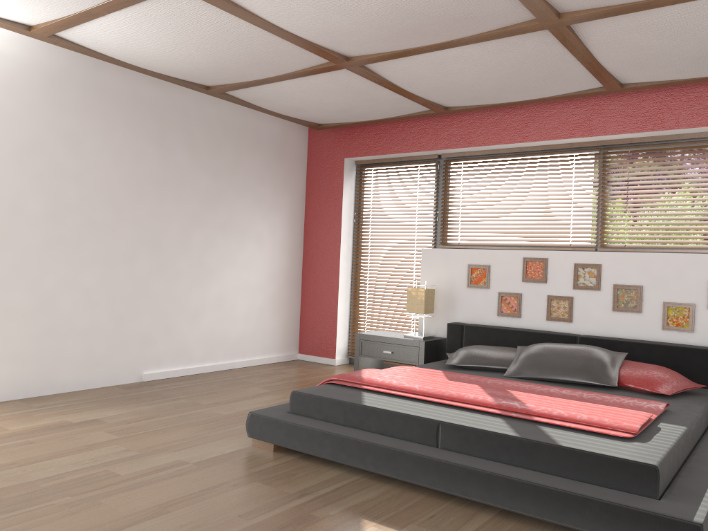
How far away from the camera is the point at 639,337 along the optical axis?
445cm

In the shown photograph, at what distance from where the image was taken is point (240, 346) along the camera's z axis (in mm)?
5832

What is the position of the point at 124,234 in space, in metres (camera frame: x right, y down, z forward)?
(-1.80, -0.25, 4.79)

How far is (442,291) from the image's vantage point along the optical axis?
5.40 metres

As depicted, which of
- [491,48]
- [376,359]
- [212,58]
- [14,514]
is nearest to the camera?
[14,514]

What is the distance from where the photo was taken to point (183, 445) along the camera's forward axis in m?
3.30

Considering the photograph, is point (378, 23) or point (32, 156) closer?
point (378, 23)

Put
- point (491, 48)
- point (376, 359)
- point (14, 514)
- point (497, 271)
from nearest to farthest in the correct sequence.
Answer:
point (14, 514) → point (491, 48) → point (497, 271) → point (376, 359)

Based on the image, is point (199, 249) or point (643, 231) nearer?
point (643, 231)

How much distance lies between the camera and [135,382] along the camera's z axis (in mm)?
4910

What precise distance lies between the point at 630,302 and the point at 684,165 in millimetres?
1109

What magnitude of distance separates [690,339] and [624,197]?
1198 millimetres

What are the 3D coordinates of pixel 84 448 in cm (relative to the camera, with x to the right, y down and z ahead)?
(-140, 95, 318)

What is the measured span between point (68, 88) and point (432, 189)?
127 inches

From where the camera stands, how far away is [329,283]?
20.6 ft

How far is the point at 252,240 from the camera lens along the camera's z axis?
232 inches

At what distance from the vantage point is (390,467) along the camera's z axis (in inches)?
110

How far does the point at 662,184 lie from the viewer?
4.66 metres

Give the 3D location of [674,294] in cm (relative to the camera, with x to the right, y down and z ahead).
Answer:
(226, 20, 433)

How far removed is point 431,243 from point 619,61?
2426mm

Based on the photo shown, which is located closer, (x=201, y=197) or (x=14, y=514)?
(x=14, y=514)

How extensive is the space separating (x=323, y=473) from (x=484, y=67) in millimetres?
2692

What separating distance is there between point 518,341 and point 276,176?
2.88m
